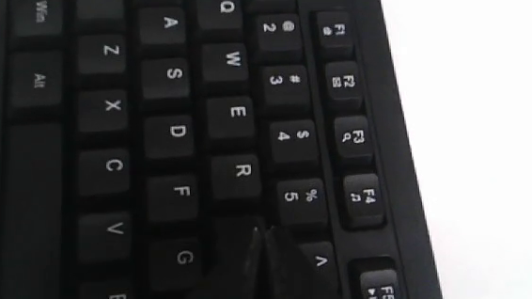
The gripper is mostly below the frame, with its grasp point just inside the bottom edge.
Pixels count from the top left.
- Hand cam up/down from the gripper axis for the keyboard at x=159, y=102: up
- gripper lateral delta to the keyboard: 31 millimeters left
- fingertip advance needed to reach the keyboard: 39 millimeters
